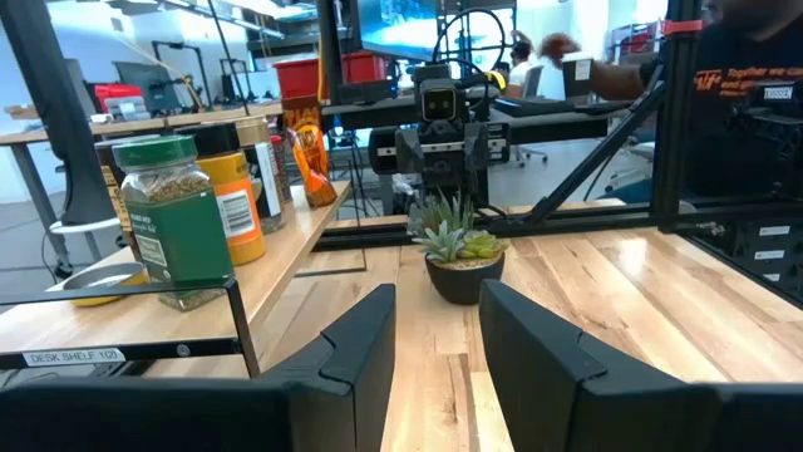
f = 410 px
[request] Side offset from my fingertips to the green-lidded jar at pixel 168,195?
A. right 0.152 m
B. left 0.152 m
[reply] B. left 0.152 m
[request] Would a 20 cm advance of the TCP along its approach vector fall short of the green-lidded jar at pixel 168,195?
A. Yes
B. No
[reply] B. No
